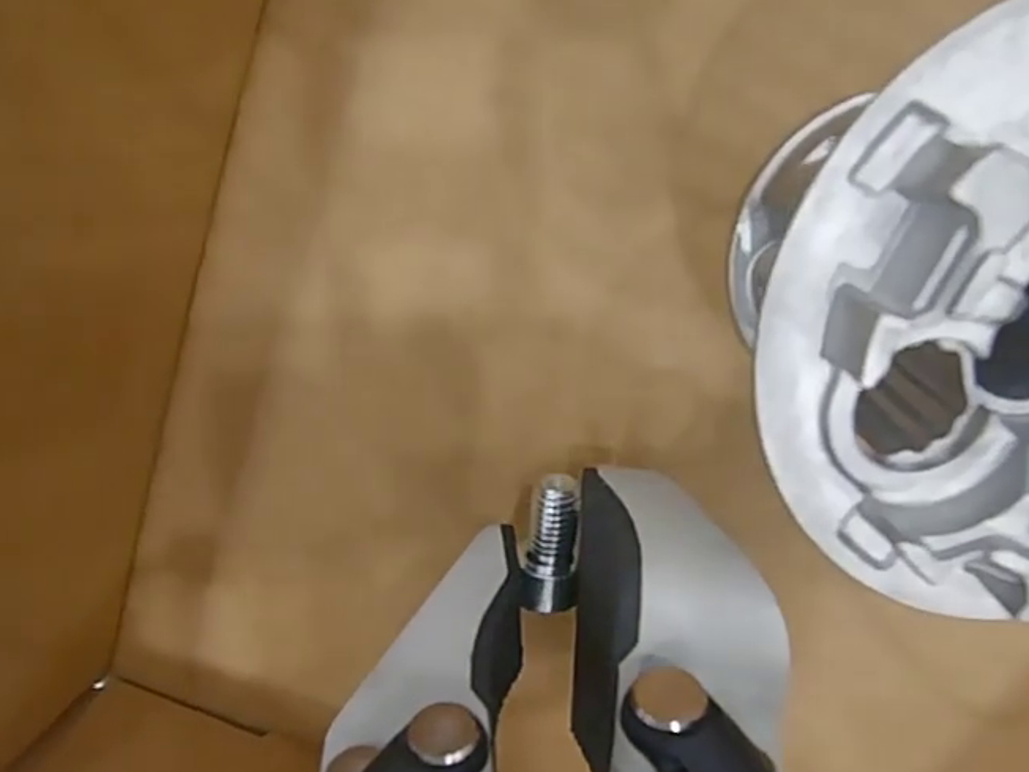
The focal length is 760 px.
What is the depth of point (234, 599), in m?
0.15
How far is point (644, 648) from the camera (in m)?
0.09
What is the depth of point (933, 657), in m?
0.15
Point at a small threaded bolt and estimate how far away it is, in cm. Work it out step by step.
Pixel: (546, 562)
Opposite edges: (542, 612), (552, 474)
Size in pixels = sqrt((552 - 542)^2 + (612 - 474)^2) = 138 px
Actual size: about 2.3 cm
Depth = focal length * actual size / size in pixels = 760 * 2.3 / 138 = 12.7 cm
